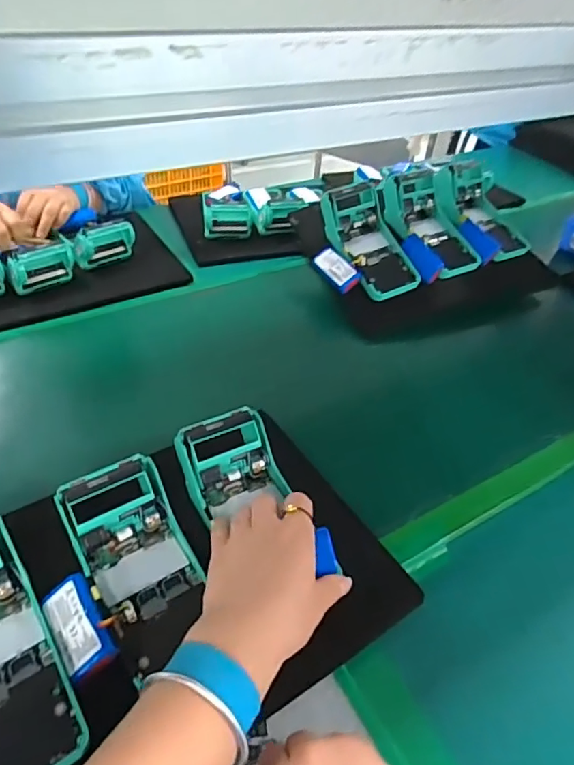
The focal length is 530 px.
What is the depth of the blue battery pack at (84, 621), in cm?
37.0
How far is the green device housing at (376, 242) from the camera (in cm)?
74.6
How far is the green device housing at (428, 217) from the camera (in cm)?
76.1
